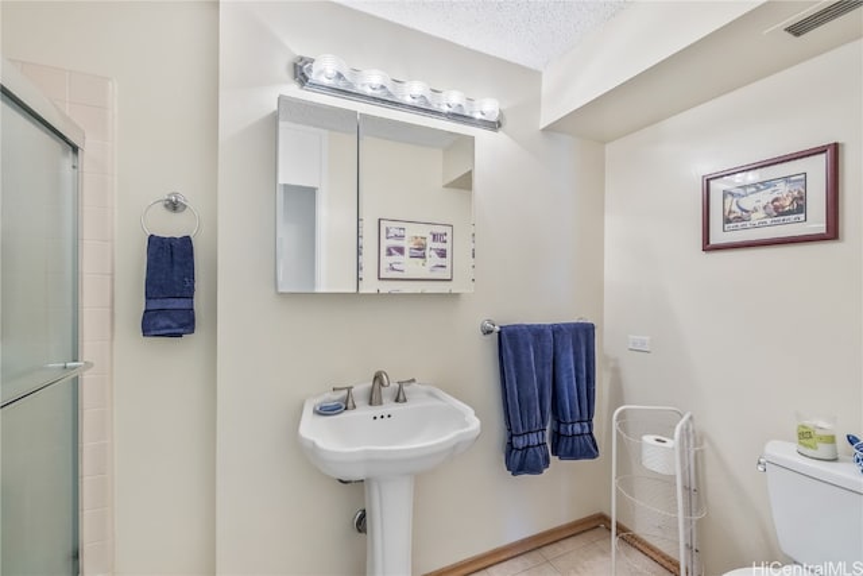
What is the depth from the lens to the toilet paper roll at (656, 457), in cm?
156.2
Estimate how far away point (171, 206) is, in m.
1.357
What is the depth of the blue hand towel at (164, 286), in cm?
128.3
